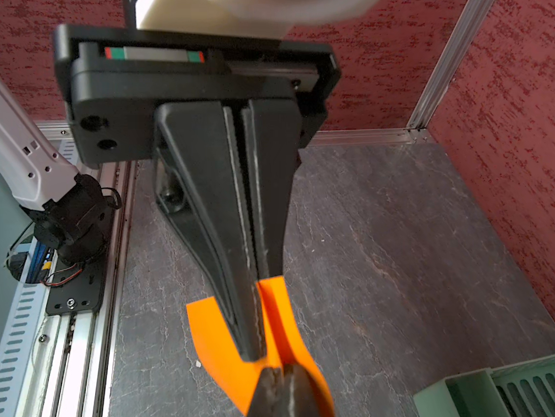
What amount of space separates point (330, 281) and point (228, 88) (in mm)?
490

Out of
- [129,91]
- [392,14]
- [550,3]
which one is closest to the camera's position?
[129,91]

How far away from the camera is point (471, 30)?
0.69 m

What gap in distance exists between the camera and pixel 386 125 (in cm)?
88.8

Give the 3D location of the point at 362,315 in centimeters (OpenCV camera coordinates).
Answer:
(13.6, 15.9, 53.3)

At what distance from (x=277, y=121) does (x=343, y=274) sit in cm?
49.1

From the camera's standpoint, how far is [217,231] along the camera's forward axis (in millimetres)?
103

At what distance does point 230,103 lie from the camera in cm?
10.9

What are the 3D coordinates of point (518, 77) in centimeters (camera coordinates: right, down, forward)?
(45.5, -23.2, 61.1)

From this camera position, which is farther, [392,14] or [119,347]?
[392,14]

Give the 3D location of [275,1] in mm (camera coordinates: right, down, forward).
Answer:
(0, -38, 64)

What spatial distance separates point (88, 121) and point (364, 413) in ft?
1.59

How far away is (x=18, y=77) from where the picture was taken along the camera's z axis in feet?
2.04

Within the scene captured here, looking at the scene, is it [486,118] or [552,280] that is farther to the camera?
[486,118]

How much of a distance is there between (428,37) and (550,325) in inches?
22.49

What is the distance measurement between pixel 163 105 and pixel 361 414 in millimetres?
478

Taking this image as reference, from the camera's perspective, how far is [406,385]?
48.0 cm

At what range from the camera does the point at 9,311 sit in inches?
18.63

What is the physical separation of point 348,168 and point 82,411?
1.957ft

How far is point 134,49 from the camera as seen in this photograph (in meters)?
0.10

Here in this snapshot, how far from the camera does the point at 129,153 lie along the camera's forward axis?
4.98 inches

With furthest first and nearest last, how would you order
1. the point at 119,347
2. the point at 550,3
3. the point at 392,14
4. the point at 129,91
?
1. the point at 392,14
2. the point at 550,3
3. the point at 119,347
4. the point at 129,91

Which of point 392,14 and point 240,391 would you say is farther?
point 392,14
